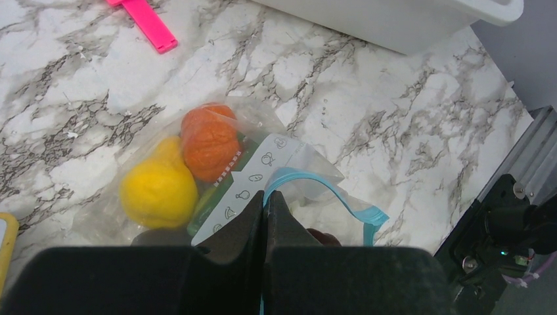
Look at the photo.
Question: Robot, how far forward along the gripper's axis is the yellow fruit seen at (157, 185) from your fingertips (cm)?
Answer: 5.6 cm

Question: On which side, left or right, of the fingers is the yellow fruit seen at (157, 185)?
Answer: left

